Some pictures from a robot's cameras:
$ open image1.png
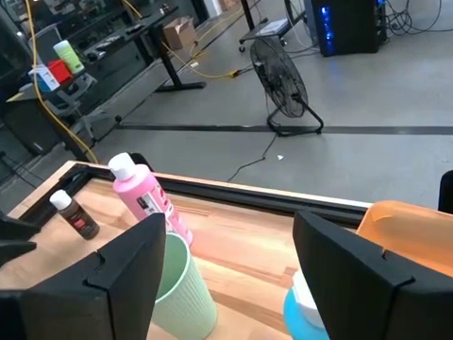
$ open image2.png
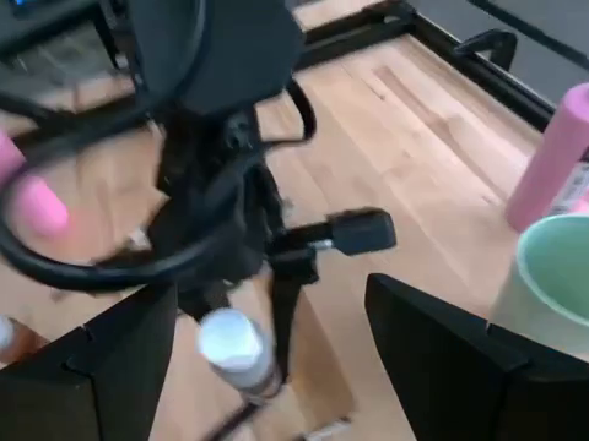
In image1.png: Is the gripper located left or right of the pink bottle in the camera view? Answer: right
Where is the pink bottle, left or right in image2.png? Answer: right
